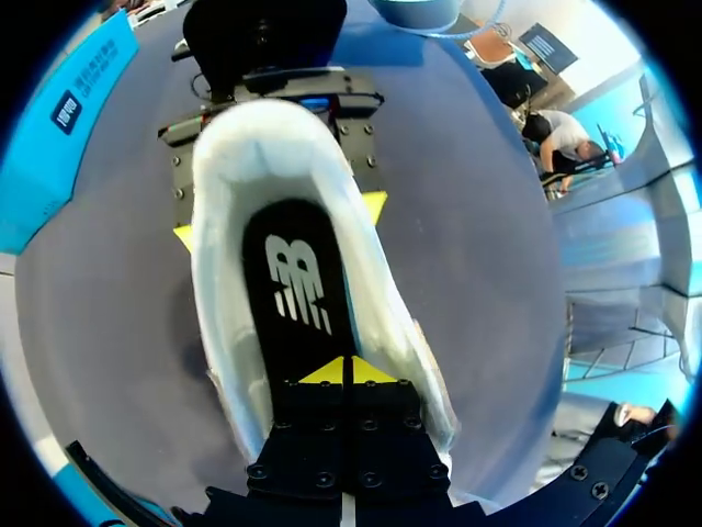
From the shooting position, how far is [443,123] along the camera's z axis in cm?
21.1

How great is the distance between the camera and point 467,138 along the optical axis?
0.217m

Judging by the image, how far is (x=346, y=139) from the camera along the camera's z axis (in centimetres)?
11.2

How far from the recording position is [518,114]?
141.6cm

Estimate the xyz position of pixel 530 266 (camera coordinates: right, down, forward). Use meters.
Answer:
(0.218, -0.003, 0.218)

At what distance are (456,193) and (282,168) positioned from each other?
7.33 inches

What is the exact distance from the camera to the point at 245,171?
0.068m

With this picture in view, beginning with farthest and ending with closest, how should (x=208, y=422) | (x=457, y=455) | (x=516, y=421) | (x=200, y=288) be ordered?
(x=516, y=421) > (x=457, y=455) > (x=208, y=422) > (x=200, y=288)

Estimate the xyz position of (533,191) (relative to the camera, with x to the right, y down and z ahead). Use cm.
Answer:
(25.9, -10.8, 23.7)

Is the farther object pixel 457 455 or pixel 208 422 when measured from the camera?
pixel 457 455

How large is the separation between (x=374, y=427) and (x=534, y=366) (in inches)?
11.17

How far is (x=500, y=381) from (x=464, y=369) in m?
0.067

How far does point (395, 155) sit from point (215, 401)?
0.851ft

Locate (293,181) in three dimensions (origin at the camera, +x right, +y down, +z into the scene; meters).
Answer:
(-0.021, -0.033, 0.083)

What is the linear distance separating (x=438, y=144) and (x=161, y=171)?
0.272 meters

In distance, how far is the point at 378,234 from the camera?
17.9 centimetres

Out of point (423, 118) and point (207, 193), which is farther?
point (423, 118)

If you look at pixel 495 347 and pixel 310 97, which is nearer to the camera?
pixel 310 97

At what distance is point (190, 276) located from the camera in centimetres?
14.6

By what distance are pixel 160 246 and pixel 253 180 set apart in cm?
13.4

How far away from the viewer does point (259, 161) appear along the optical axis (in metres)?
0.065

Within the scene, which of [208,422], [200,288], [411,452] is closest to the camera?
[411,452]

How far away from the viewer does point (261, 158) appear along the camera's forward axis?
64 mm
